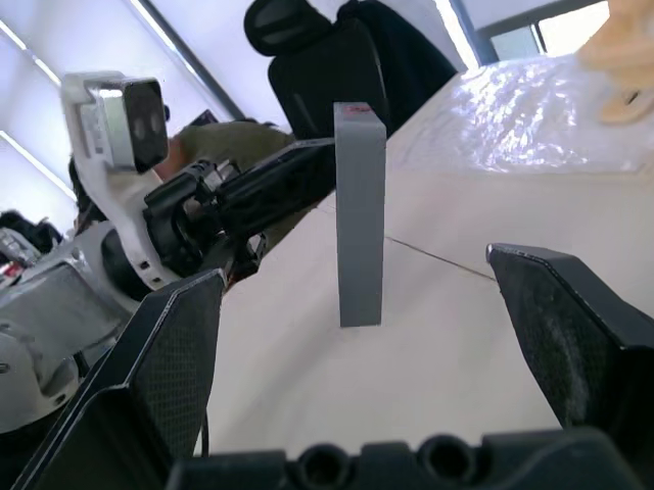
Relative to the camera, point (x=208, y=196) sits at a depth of 18 centimeters.
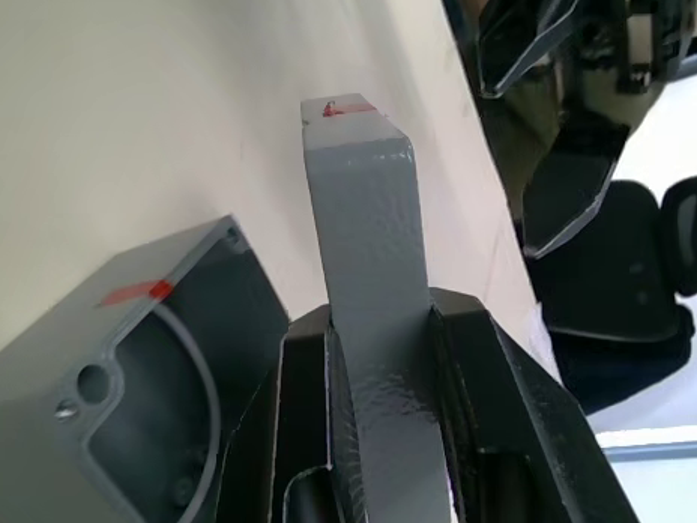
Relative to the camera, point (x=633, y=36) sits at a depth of 20 centimeters.
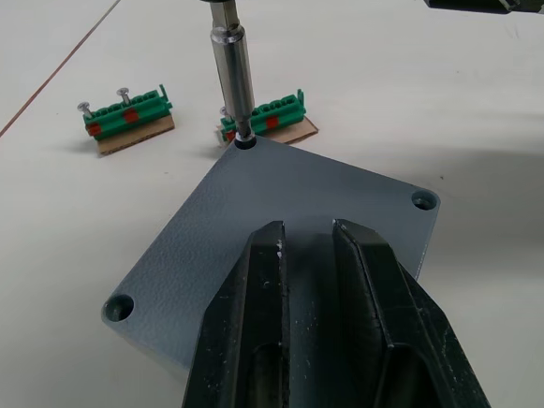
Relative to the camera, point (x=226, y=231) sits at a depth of 11 centimeters.
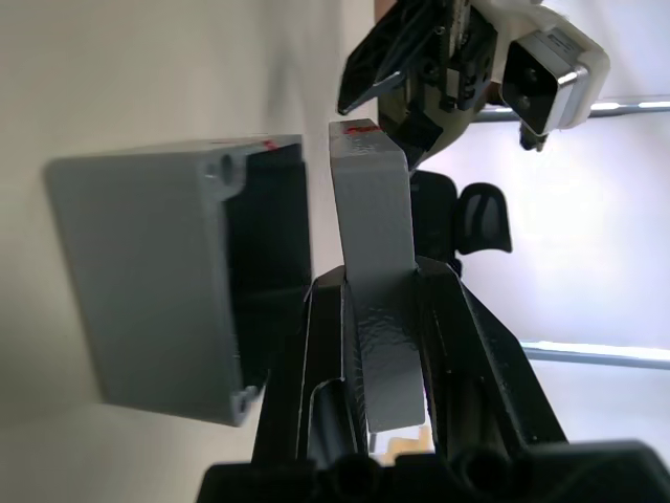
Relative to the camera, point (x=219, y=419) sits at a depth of 11 centimeters.
